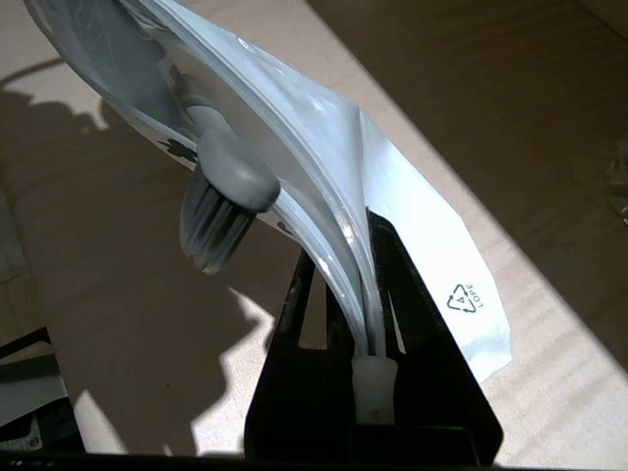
- farther from camera (pixel (539, 376) vs pixel (255, 184)): Pixel (539, 376)
- measured distance pixel (561, 448) to pixel (141, 168): 0.223 meters
- depth at pixel (594, 398): 0.167 meters
- pixel (141, 168) vs pixel (561, 448) depth delta: 0.056 meters
- pixel (96, 371) camera range: 0.175 meters
